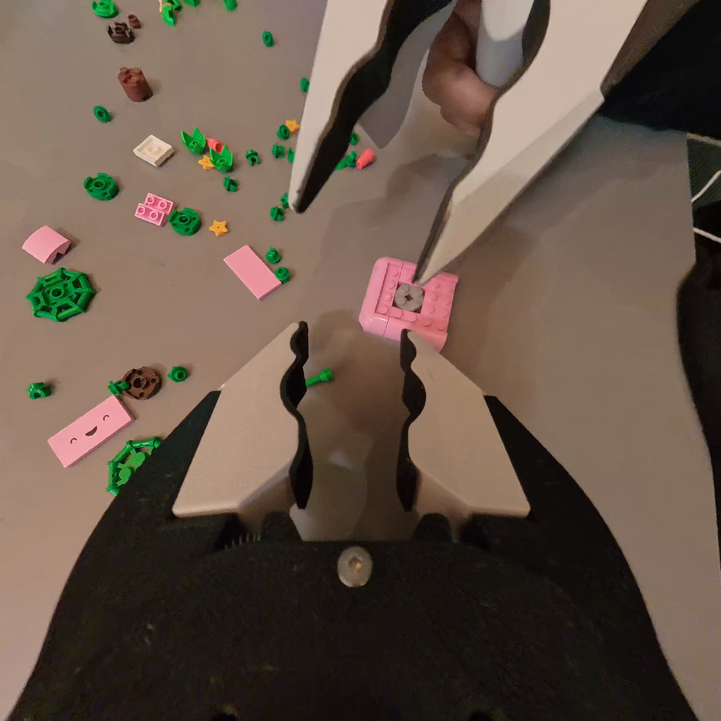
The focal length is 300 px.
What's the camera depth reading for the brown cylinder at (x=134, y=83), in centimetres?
19.1 centimetres

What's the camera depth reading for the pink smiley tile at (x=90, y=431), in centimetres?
13.9 centimetres

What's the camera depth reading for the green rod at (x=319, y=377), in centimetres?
15.2 centimetres

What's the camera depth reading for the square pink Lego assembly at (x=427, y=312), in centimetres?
16.4 centimetres

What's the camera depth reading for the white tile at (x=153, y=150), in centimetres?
18.5 centimetres

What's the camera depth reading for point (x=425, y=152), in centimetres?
20.8 centimetres

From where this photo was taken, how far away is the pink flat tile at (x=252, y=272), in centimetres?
16.9 centimetres

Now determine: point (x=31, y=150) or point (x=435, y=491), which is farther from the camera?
point (x=31, y=150)

